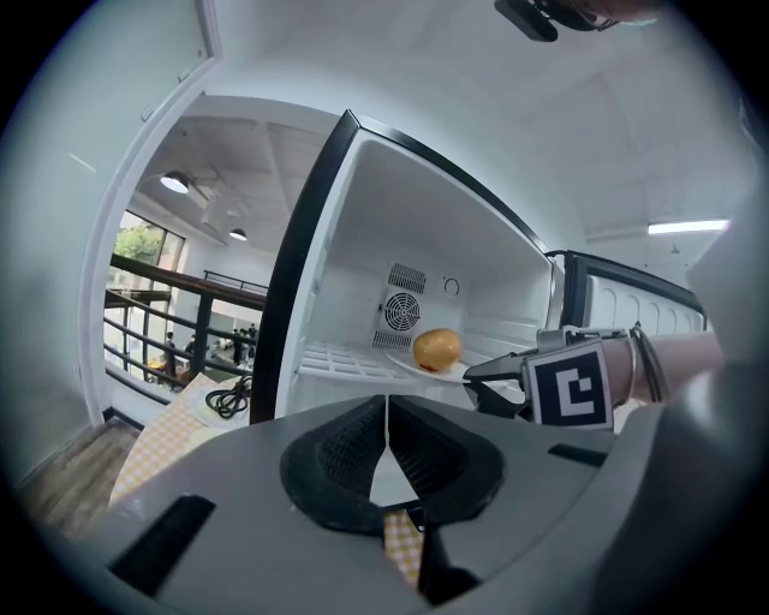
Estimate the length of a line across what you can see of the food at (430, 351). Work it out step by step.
Actual span ≈ 7.7 cm
Endpoints: (412, 351), (462, 351)
Span in the image = 462 - 412 = 50 px
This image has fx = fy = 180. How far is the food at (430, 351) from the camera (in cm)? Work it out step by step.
Distance from the camera = focal length · actual span / span in the image = 180 · 7.7 / 50 = 27.7 cm
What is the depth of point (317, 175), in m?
0.127
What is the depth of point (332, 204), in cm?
13.5
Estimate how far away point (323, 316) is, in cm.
33.4
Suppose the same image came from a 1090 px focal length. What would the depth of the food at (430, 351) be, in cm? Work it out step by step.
Distance from the camera = focal length · actual span / span in the image = 1090 · 7.7 / 50 = 167.9 cm
